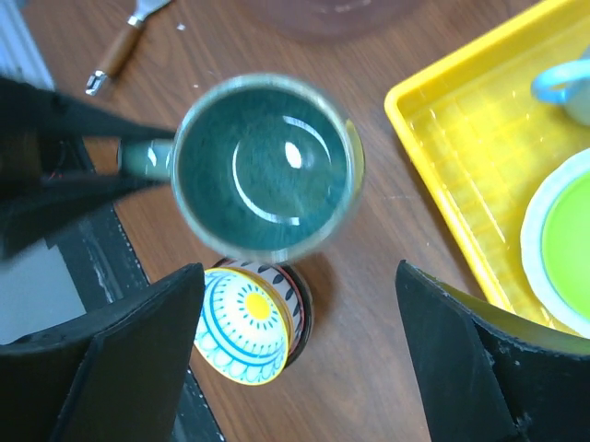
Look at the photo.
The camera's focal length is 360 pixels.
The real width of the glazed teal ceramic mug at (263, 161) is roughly 9.2cm.
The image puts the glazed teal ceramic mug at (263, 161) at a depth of 23.2cm.
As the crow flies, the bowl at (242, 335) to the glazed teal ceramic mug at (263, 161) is 22.8cm.
